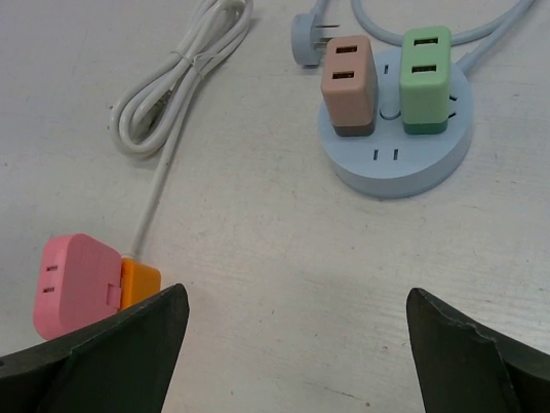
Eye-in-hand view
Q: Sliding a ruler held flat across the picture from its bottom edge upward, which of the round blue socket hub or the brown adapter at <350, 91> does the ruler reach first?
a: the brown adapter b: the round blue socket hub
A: b
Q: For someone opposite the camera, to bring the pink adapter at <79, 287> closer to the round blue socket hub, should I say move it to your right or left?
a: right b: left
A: b
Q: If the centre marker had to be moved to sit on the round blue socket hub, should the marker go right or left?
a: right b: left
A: a
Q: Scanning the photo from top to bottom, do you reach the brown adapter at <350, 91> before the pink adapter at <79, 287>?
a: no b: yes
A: b
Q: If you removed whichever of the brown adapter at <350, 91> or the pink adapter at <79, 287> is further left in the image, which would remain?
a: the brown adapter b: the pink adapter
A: a
